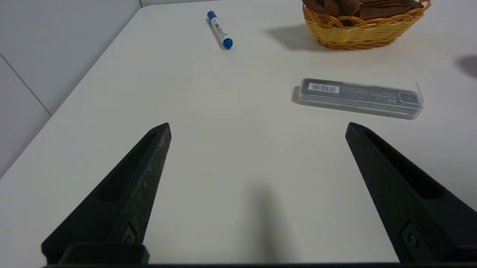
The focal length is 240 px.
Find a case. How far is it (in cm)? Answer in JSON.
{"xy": [360, 98], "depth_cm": 26.6}
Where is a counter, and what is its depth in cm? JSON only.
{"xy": [238, 156], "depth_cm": 24.2}
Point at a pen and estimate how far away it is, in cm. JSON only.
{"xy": [220, 29], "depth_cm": 41.6}
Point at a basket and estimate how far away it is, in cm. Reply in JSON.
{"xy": [363, 31], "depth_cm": 33.3}
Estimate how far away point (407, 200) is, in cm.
7.9
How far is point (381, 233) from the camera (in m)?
0.182
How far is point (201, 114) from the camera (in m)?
0.289
